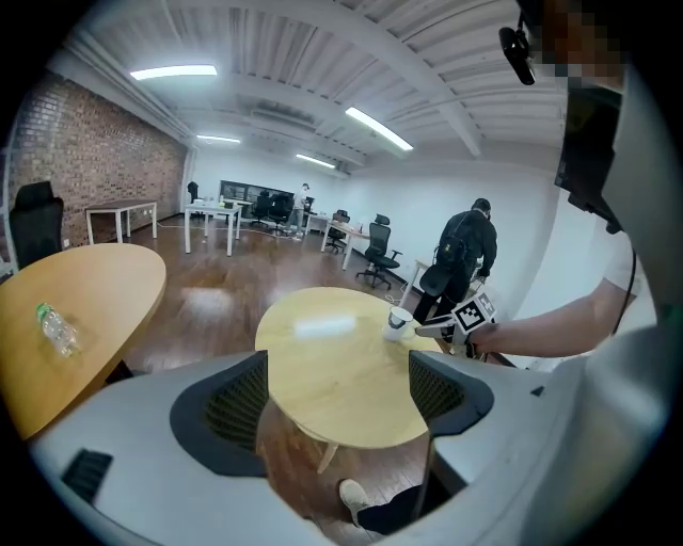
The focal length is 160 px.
Check whether the spot at pixel [267, 230] lies at a greater depth than the mug near [396, 323].
=> Yes
Say the depth of the spot at pixel [352, 273]. Use feet.
=> About 10.3 ft from the camera.
The spot at pixel [417, 241]: less than 20 ft from camera?
=> Yes
What is the depth value of the spot at pixel [464, 166], in feet?
=> 6.6 ft from the camera.
Less than 4 ft from the camera: is that where the spot at pixel [206, 254] is?
=> No
Where along the depth axis is the spot at pixel [307, 416], counting from the camera, in feet?
=> Estimated at 0.7 ft.
distance camera the spot at pixel [279, 153]
Use feet.
=> About 14.1 ft.
